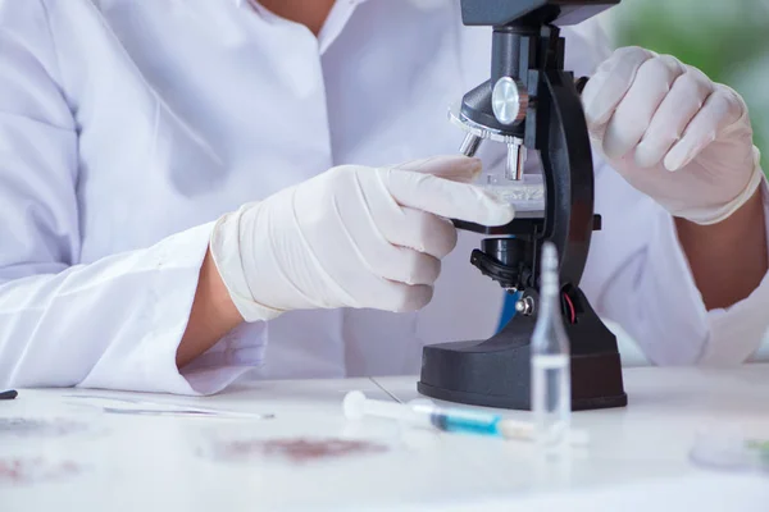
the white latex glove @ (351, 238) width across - 8.5 cm
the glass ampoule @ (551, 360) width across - 1.9 cm
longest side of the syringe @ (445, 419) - 12.9 cm
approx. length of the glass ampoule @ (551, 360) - 10.3 cm
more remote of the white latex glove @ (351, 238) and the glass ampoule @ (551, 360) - the white latex glove
